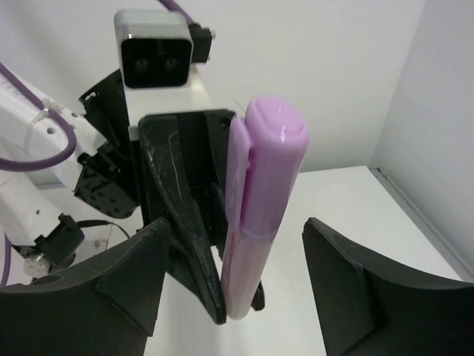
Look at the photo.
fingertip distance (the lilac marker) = 82 mm
